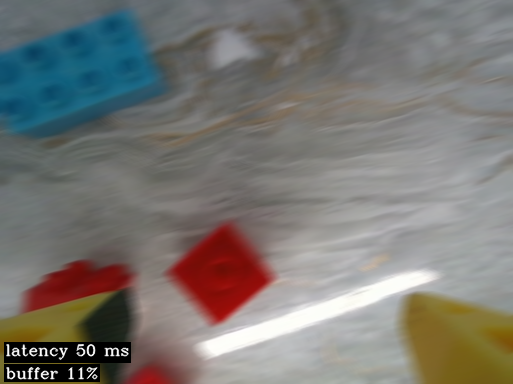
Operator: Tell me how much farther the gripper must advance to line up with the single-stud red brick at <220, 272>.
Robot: 0.037 metres.
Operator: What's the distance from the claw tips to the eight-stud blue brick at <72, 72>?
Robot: 0.119 metres.
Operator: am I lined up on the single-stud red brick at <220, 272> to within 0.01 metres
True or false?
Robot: False.
